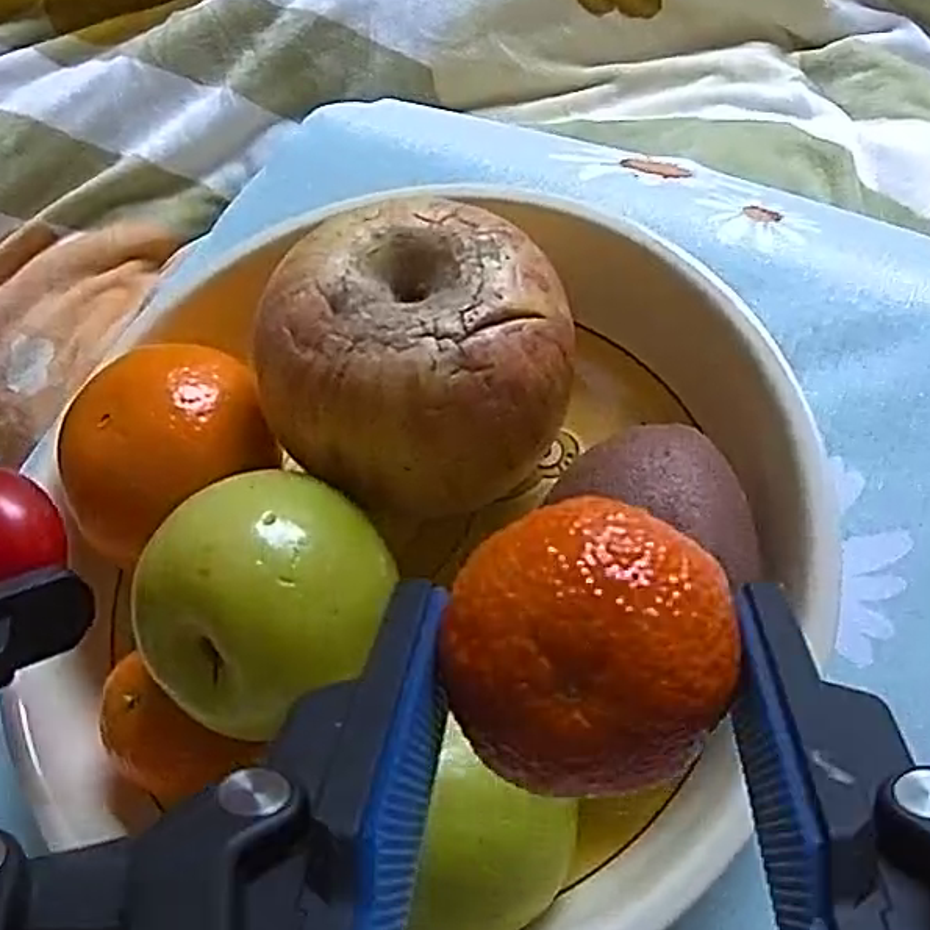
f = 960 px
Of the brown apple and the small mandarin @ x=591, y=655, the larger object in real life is the brown apple.
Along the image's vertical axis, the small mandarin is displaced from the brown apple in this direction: down.
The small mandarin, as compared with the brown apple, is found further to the right in the image.
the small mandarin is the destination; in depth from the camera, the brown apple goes closer
